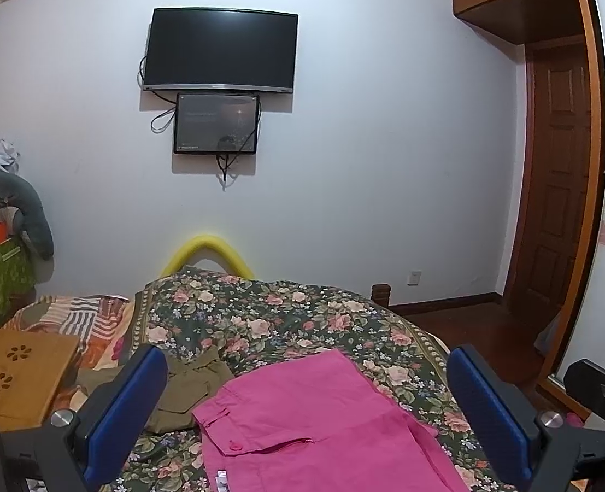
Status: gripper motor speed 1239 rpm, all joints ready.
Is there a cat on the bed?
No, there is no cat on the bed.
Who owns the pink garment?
Can't tell from a photo.
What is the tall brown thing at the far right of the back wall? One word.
Door
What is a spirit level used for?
A spirit level is used to check whether a surface is level or upright.
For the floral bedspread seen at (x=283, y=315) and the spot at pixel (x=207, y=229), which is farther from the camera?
spot at pixel (x=207, y=229)
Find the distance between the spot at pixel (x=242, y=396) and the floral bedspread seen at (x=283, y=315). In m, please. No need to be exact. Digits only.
0.4
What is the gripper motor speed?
The gripper motor speed is 1239 rpm.
